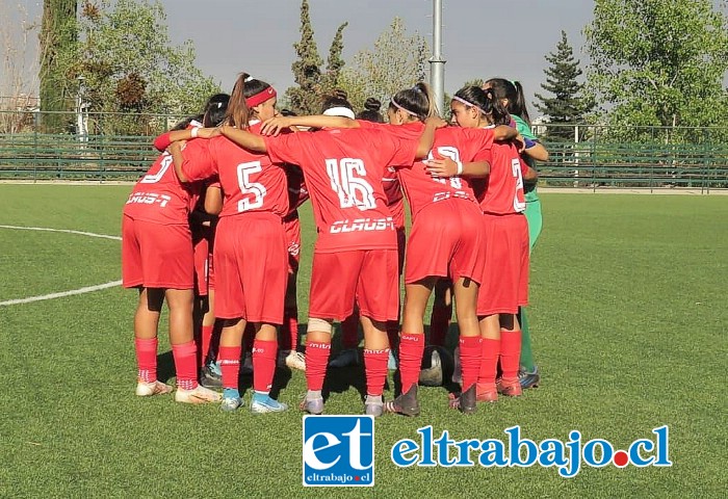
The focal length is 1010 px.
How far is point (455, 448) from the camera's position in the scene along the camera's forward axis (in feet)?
17.1

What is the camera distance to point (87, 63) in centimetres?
4491

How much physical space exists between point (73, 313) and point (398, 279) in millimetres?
4387

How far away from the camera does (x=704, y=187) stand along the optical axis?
130 feet

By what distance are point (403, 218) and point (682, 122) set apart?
42.5 m

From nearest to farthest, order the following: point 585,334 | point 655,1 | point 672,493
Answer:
point 672,493
point 585,334
point 655,1

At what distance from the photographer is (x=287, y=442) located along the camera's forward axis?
532 centimetres

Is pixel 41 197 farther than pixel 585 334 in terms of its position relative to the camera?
Yes

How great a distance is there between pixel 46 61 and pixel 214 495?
152 feet

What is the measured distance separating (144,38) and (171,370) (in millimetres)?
40009

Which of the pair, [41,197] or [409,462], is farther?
[41,197]

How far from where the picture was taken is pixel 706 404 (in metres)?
6.14

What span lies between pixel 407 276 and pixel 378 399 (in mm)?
737

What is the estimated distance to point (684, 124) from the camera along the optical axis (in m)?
47.1

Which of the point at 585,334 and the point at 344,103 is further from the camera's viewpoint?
the point at 585,334

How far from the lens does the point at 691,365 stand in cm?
725

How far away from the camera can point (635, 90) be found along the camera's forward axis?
1906 inches

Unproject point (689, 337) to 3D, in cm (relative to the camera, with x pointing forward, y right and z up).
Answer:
(834, 268, -72)

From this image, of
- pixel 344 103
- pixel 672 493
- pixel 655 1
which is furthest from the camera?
pixel 655 1

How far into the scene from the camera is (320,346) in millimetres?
5824

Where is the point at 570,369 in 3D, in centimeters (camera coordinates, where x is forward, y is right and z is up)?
(715, 146, -85)

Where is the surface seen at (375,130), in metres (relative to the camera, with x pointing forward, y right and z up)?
(5.72, 0.07, 0.67)

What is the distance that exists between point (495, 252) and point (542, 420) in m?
1.08
